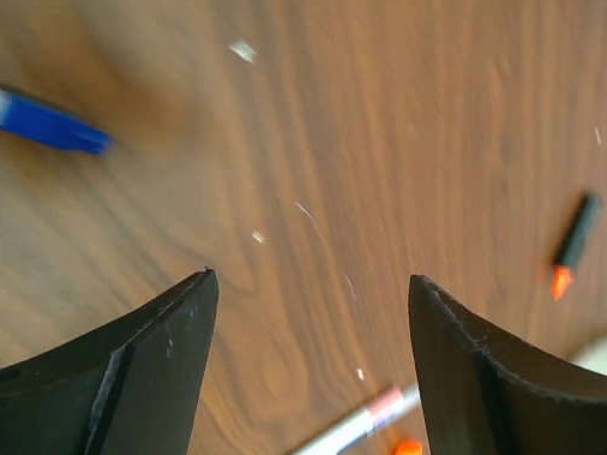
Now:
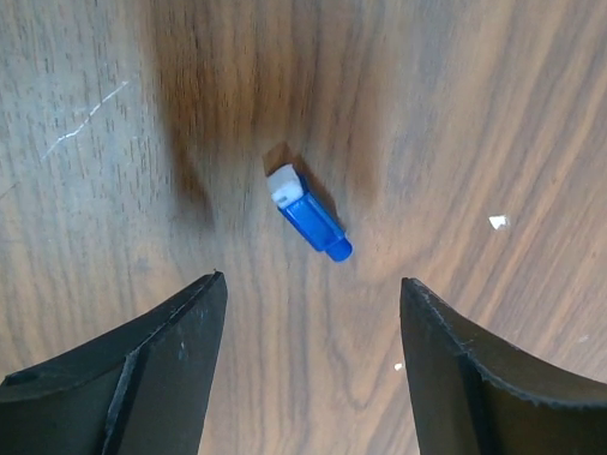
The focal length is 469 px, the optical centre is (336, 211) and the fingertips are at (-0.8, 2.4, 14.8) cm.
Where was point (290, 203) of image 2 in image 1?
out of view
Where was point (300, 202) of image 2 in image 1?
[7, 110]
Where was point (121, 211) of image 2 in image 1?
out of view
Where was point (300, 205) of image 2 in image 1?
[8, 113]
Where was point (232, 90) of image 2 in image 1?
out of view
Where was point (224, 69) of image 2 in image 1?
out of view
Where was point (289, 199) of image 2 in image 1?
out of view
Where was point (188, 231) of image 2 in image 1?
out of view
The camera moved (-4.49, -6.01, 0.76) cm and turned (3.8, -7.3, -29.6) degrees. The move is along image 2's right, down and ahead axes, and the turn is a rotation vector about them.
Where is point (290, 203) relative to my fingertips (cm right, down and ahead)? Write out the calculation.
Match in image 1: out of view, so can't triangulate
Estimated depth ≈ 14.8 cm
Right of the camera = (x - centre x) · depth / focal length = (290 - 336) · 14.8 / 469 = -1.5 cm
Down from the camera = (y - centre y) · depth / focal length = (203 - 211) · 14.8 / 469 = -0.3 cm
Offset = (right, down, depth) - fingertips = (-1.5, -0.3, 14.8) - (-0.8, 2.4, 14.8) = (-0.7, -2.7, 0.0) cm
Is that point where the fingertips would close? no
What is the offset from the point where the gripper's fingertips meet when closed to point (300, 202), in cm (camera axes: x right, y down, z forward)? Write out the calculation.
Match in image 1: (7, 110)
Lens distortion: small
With the camera's turn undone = (7, 110) rotated by (-3.8, 7.3, 29.6) degrees = (167, 25)
Shift in y = 25 - 202 = -177 px
Pixels from centre = 25 - 211 = -186 px
Depth = (focal length · move down - pixels from centre · move ahead) / shift = (469 · (-6.01) - (-186) · 0.76) / (-177) = (-2818.69 - (-141.36)) / (-177) = -2677.33 / (-177) = 15.1 cm
Right of the camera = (x - centre x) · depth / focal length = (300 - 336) · 15.1 / 469 = -1.2 cm
Down from the camera = (y - centre y) · depth / focal length = (202 - 211) · 15.1 / 469 = -0.3 cm
Offset = (right, down, depth) - fingertips = (-1.2, -0.3, 15.1) - (-0.8, 2.4, 14.8) = (-0.4, -2.7, 0.3) cm
Is that point where the fingertips would close? no
